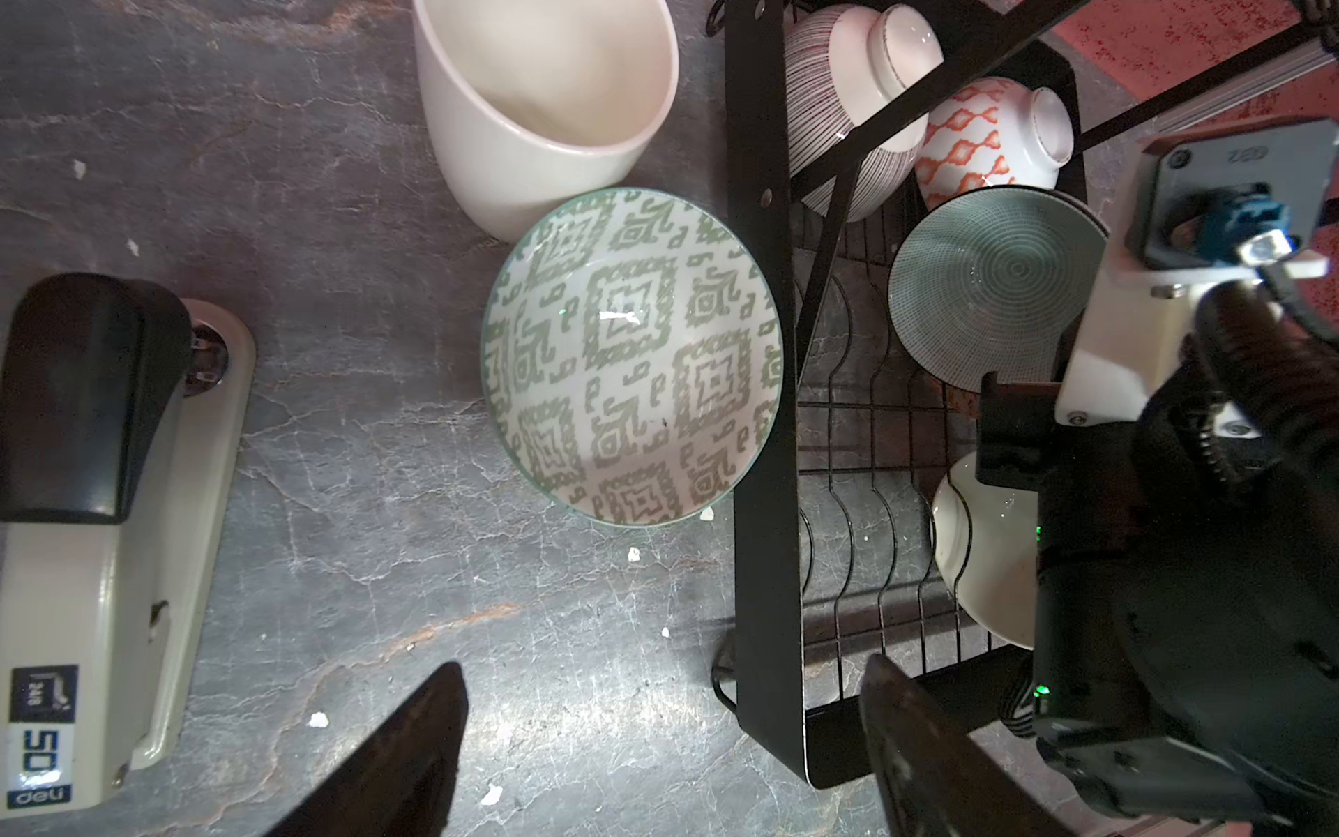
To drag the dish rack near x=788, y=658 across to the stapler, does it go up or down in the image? up
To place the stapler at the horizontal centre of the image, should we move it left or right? right
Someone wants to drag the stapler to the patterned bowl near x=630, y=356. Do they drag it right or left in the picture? right
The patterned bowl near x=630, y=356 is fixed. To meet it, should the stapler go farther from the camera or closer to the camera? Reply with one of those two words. farther
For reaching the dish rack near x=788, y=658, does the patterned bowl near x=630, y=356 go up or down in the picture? down
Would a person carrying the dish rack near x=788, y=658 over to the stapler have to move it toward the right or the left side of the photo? left
